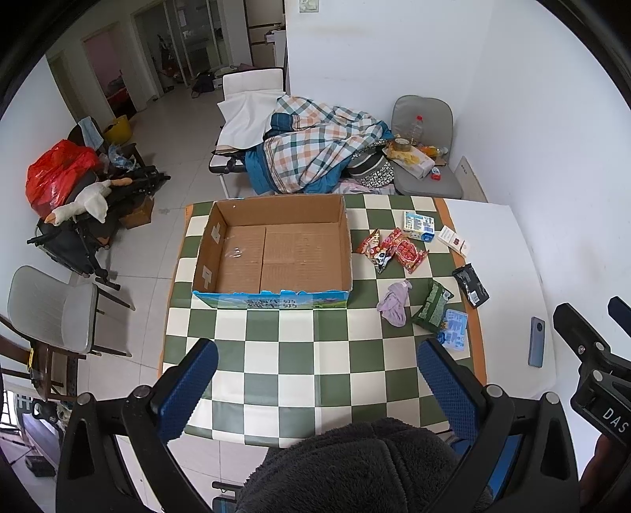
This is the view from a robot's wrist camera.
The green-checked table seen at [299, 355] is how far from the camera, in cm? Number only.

50

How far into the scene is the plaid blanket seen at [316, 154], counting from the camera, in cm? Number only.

105

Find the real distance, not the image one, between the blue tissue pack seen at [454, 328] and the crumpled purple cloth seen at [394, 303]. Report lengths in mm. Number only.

160

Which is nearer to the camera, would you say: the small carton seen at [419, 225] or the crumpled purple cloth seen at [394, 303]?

crumpled purple cloth

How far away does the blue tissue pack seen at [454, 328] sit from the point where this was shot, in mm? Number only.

485

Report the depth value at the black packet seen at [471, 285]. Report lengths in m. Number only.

0.55

